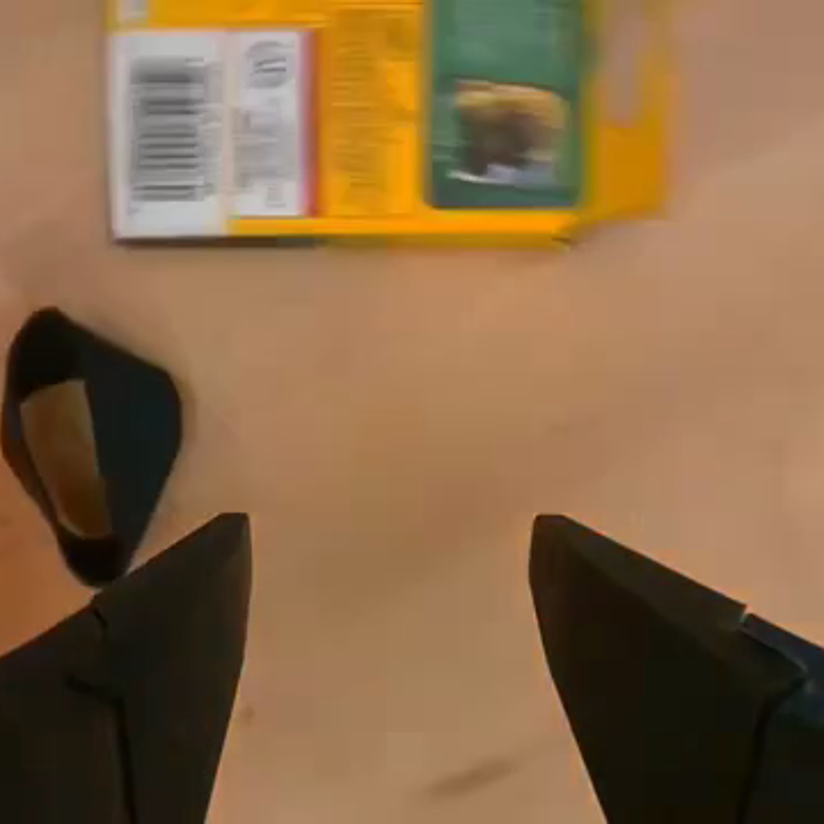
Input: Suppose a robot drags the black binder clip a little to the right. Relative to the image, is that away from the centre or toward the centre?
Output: Toward the centre.
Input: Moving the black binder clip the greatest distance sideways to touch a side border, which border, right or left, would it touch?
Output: Right.
